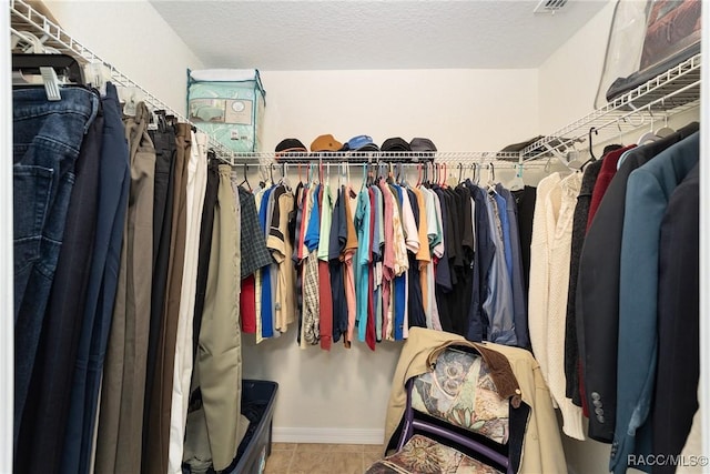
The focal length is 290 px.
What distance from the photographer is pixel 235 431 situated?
41.3 inches

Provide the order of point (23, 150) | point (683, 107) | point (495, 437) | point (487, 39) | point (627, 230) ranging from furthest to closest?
point (487, 39), point (495, 437), point (683, 107), point (627, 230), point (23, 150)

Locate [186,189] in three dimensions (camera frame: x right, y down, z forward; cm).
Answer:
(-52, -15, 89)

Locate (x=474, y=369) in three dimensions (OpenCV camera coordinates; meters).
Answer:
(0.54, 0.60, 1.29)

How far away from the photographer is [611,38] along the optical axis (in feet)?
3.55

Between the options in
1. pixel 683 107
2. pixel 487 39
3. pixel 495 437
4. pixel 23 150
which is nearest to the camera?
pixel 23 150

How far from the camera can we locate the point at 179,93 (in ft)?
5.26

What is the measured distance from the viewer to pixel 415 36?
1553mm

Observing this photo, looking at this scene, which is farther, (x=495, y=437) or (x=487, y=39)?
(x=487, y=39)

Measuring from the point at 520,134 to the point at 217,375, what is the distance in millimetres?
2124

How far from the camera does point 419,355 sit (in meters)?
1.38

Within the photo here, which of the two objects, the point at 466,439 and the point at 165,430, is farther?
the point at 466,439

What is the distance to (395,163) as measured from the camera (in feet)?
5.44

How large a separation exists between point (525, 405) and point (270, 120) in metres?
2.06

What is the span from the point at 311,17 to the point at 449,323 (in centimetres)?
171

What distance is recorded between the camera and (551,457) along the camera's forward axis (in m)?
1.15

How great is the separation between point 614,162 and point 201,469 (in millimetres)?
1867

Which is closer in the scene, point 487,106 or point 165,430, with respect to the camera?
point 165,430

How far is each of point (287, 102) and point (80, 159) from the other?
4.87ft

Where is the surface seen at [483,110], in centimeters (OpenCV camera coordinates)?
(83, -82, 185)

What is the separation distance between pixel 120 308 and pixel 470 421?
1.36 meters

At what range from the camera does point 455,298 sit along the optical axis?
150 centimetres

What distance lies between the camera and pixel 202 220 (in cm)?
105
